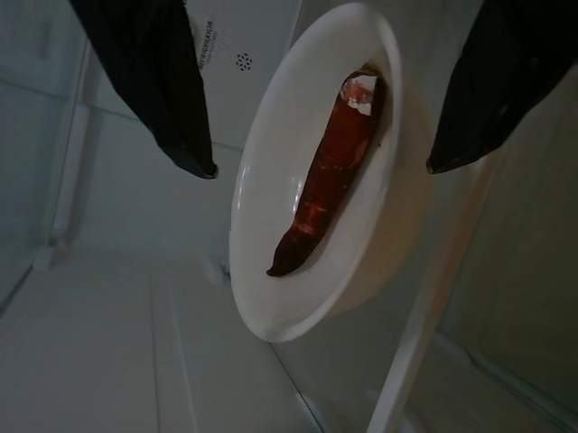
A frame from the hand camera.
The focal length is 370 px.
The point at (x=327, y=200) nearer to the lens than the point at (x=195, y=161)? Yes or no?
no

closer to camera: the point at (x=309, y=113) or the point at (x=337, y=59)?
point at (x=337, y=59)

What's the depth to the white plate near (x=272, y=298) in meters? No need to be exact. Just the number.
0.21

